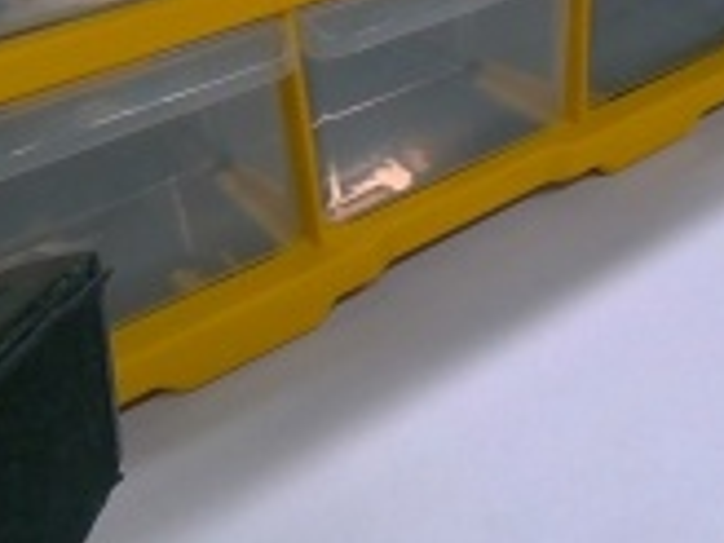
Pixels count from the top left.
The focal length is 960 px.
Verify: the point at 439,240 has smaller depth from the camera than the point at 324,373.
a) No b) Yes
-> a
From the viewpoint of this shot, is the point at 346,390 under 6 in away?
a) Yes b) No
-> b
which of the point at 130,390 and the point at 470,536 does the camera see from farther away
a) the point at 130,390 b) the point at 470,536
-> a
What's the camera depth reading for the point at 576,386?
a) 21.6 in b) 11.4 in c) 3.2 in d) 6.1 in
-> b
